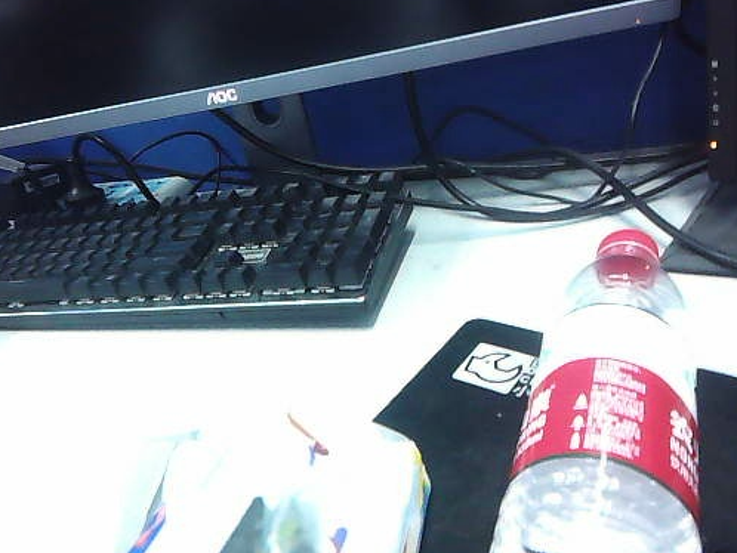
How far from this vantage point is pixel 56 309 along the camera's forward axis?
0.50 metres

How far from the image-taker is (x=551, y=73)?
531 millimetres

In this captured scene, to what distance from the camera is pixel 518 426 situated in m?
0.33

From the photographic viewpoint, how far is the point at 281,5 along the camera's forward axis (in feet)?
1.45

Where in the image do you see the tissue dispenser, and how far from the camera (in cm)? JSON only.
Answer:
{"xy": [357, 485], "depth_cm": 24.3}

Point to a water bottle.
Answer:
(608,454)

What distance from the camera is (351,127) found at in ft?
1.93

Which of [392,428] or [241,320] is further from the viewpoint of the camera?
[241,320]

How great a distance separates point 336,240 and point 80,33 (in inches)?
9.54

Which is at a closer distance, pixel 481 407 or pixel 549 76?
pixel 481 407

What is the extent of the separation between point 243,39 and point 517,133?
0.788ft

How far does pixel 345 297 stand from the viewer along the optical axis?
16.29 inches

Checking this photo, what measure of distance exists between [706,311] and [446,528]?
0.636 ft

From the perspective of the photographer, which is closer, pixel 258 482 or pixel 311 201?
pixel 258 482

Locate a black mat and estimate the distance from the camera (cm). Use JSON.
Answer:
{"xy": [475, 397], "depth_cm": 35.3}

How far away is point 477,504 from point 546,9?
11.74 inches

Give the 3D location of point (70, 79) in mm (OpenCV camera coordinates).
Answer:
(-223, -148, 490)

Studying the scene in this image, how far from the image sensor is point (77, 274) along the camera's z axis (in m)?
0.51

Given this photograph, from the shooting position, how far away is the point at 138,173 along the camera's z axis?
691mm

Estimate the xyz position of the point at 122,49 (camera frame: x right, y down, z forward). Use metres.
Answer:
(-0.178, -0.164, 0.473)
